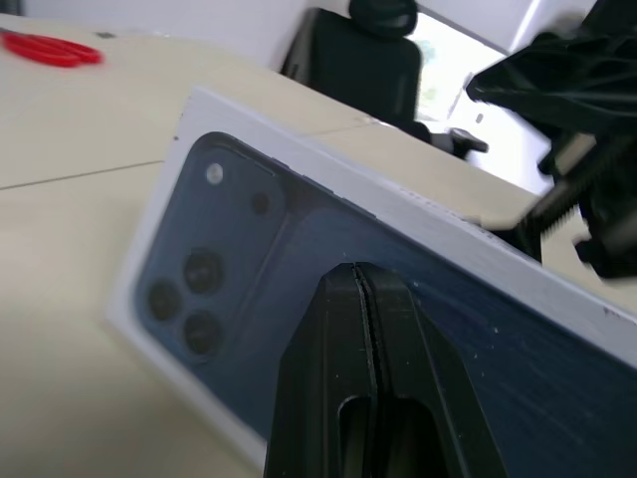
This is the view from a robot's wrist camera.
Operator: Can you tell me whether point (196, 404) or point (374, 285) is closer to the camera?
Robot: point (374, 285)
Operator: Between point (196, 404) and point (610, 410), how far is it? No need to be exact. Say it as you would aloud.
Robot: twelve centimetres
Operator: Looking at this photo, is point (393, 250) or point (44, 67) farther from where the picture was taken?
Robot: point (44, 67)
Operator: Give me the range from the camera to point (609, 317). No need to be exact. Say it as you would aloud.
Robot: nine centimetres
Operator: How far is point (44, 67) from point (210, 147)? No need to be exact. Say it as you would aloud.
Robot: thirty-nine centimetres
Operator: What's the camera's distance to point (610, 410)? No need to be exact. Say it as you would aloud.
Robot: nine centimetres
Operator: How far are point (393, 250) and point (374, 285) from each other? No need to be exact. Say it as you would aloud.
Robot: three centimetres
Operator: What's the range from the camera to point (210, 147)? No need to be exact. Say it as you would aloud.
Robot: thirteen centimetres
